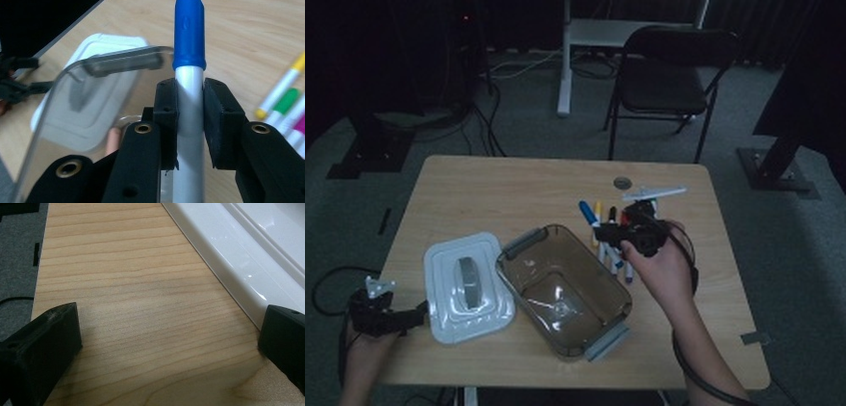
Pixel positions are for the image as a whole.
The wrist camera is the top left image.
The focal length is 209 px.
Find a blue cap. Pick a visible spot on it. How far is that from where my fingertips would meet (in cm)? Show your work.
Where the fingertips would meet: at (185, 103), depth ≈ 11.2 cm
Blue cap: at (189, 30), depth ≈ 11.4 cm
Ahead = object depth - fingertip depth = 11.4 - 11.2 = 0.2 cm
Right of the fingertips ≈ 0.2 cm
Down from the fingertips ≈ -4.0 cm
Total distance = √(ahead² + right² + down²) = √(0.2² + 0.2² + (-4.0)²) = 4.0 cm
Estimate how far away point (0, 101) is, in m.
0.40
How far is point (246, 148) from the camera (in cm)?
6.8
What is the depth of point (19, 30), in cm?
60.2
